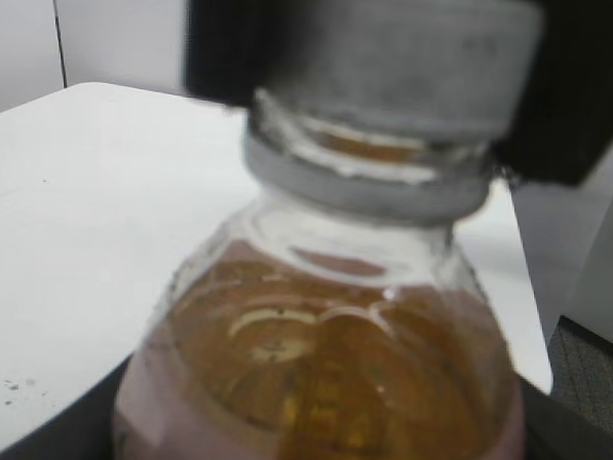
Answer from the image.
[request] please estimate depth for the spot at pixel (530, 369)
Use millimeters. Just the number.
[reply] 289
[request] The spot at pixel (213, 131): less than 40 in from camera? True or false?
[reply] true
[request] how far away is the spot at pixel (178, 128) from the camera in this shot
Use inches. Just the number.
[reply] 23.0
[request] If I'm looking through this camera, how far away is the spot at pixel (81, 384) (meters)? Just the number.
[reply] 0.246
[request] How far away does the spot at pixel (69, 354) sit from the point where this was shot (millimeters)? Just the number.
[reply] 264
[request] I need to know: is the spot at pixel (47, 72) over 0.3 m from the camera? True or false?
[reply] true
